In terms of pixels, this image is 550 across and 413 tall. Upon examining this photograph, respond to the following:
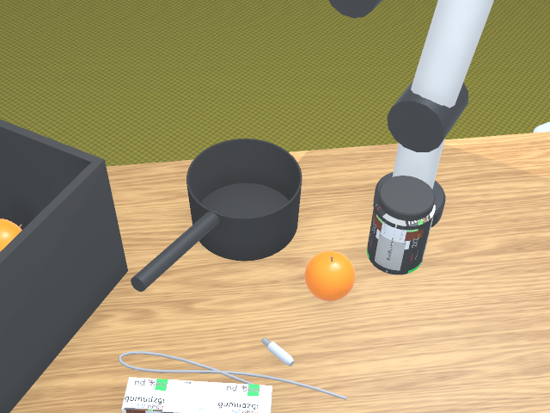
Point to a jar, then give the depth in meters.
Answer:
[400,224], 0.971 meters

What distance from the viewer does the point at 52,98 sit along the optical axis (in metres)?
2.689

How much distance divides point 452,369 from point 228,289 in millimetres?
327

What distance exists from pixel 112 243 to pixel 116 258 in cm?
3.3

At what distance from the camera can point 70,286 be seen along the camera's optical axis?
0.920 m

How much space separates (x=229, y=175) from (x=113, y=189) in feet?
0.621

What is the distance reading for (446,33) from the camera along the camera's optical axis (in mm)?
878

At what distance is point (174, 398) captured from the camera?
0.869 metres

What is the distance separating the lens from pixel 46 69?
281.6cm

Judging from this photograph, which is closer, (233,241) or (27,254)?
(27,254)

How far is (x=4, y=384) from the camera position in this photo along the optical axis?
862 mm

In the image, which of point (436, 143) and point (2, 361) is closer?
point (2, 361)

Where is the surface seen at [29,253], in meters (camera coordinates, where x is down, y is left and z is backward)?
(0.053, 0.279, -0.818)

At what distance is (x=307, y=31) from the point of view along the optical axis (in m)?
3.029

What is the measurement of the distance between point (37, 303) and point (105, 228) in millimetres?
137

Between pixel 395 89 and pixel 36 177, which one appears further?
pixel 395 89

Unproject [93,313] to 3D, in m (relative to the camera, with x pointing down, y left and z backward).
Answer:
(0.149, 0.252, -0.998)

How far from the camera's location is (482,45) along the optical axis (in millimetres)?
2976
